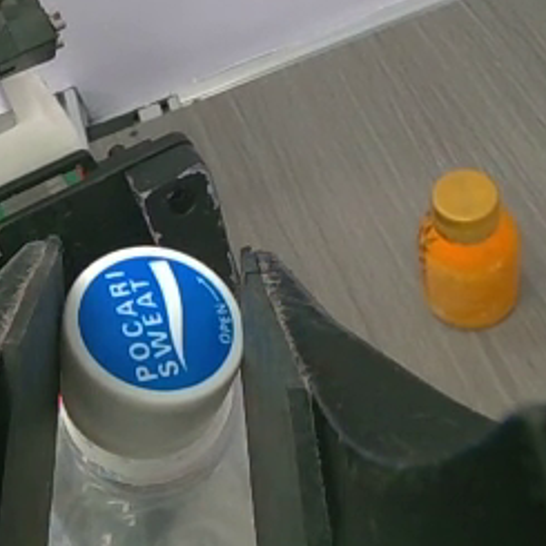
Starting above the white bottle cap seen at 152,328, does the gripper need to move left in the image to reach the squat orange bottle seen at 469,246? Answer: no
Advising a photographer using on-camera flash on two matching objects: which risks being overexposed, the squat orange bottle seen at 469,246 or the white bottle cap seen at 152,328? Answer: the white bottle cap
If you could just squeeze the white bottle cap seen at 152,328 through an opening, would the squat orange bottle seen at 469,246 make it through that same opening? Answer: no
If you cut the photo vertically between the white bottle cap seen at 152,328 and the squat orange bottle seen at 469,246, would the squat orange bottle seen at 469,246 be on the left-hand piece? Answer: no
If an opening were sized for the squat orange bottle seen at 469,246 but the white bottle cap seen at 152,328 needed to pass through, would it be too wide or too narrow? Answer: too wide
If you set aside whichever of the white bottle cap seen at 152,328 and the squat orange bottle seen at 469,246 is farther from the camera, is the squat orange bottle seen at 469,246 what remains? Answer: no
